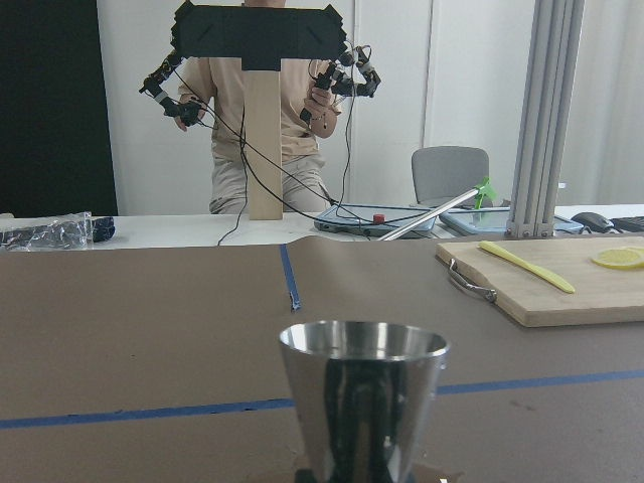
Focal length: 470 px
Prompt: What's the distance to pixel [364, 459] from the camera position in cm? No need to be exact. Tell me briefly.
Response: Approximately 14cm.

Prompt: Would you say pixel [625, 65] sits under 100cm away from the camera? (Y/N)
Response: N

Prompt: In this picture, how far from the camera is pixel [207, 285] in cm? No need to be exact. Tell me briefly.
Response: About 55cm from the camera.

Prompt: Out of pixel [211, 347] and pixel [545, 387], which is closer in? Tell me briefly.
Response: Pixel [545, 387], it seems.

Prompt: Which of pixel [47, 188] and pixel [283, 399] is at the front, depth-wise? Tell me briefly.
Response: Pixel [283, 399], by the look of it.

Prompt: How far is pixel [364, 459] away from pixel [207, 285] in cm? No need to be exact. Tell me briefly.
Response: Close to 43cm.

